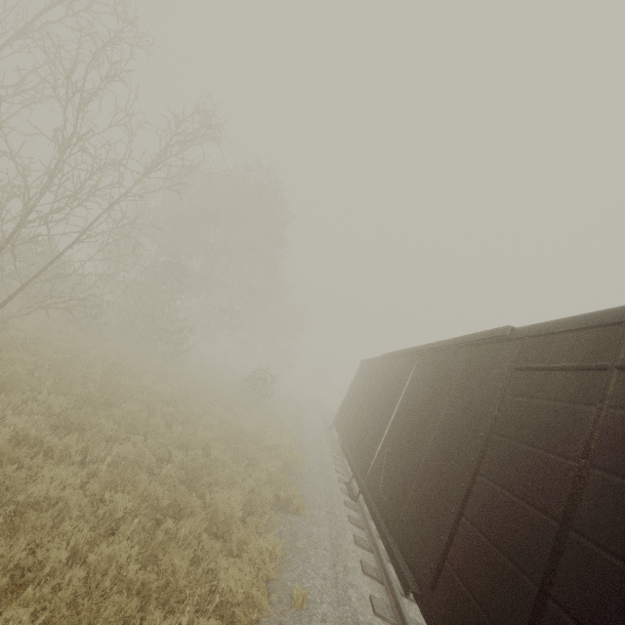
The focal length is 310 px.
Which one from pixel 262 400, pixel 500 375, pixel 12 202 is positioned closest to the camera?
pixel 500 375

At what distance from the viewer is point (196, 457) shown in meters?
8.48

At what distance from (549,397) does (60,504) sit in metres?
6.35

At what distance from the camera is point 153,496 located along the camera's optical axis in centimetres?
556

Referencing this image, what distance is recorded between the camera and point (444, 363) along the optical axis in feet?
20.2

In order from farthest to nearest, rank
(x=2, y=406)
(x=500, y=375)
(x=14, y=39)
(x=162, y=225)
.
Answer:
1. (x=162, y=225)
2. (x=14, y=39)
3. (x=2, y=406)
4. (x=500, y=375)

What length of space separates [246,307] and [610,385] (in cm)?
2714

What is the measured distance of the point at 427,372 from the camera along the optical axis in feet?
22.5

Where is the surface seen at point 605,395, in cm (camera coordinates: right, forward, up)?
(248, 264, -71)

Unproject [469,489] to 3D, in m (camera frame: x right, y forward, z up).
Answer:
(1.86, 3.72, -2.11)

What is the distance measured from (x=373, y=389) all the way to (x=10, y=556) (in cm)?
947

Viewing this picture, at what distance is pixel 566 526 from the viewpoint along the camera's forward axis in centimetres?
244

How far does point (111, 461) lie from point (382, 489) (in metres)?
5.50

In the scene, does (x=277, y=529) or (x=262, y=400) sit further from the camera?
(x=262, y=400)

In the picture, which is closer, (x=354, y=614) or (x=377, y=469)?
(x=354, y=614)

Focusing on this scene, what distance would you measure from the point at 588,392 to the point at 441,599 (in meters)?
2.65

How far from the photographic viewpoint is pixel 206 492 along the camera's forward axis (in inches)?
246

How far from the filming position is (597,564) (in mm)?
2152

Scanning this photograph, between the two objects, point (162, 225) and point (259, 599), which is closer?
point (259, 599)

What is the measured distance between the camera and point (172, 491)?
5812mm

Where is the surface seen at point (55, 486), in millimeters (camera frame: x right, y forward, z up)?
(-3902, 4738, -2643)

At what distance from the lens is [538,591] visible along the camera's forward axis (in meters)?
2.40
